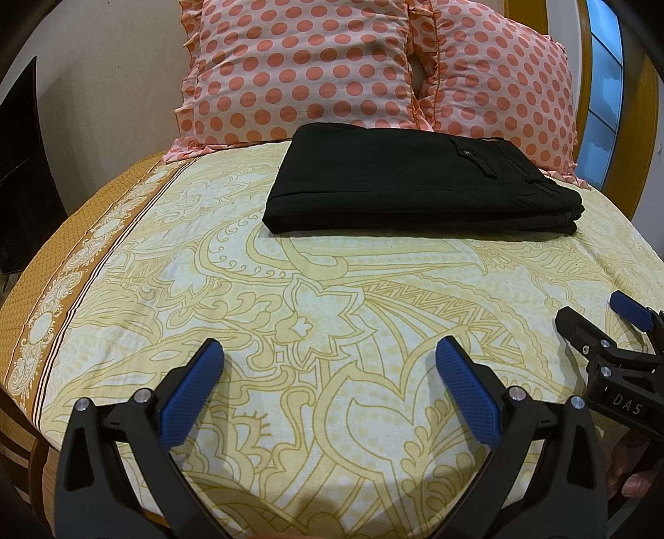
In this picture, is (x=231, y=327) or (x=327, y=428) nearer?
(x=327, y=428)

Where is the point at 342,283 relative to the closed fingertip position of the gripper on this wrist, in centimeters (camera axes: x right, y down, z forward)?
(0.7, -2.8, 1.8)

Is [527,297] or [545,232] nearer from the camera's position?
[527,297]

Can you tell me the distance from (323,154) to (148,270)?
0.198 m

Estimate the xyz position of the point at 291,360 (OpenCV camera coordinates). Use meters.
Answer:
(-0.018, 0.041, 0.112)

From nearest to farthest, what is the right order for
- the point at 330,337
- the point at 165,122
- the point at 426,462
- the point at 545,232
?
the point at 426,462, the point at 330,337, the point at 545,232, the point at 165,122

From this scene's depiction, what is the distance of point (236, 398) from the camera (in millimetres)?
97

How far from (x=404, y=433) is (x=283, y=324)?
0.259ft

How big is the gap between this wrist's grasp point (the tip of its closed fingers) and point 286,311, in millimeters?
28

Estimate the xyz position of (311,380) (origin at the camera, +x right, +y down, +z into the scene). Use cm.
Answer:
(-0.9, 4.8, 10.5)

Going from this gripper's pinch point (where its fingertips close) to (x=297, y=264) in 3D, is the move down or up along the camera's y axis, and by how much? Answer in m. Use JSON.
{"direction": "up", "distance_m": 0.040}

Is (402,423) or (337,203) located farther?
(337,203)

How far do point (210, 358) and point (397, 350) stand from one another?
85 mm

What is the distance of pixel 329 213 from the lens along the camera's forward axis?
0.580ft

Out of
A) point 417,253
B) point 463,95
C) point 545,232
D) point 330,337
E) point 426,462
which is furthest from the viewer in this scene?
point 463,95

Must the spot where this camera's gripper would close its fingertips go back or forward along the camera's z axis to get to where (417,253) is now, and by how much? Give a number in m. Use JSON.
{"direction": "forward", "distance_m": 0.037}

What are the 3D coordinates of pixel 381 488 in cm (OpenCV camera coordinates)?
(1.9, 8.1, 6.8)

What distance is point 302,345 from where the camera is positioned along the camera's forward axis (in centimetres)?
11.9

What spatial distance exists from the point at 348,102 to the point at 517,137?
0.329 metres

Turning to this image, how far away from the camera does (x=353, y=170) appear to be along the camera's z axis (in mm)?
222

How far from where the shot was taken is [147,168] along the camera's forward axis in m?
0.372

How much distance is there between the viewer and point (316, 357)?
0.114 meters

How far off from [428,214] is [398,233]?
0.027m

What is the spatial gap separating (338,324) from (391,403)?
4.9cm

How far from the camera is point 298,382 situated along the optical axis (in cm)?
10.4

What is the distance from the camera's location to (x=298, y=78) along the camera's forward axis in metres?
0.325

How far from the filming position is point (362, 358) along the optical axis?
113mm
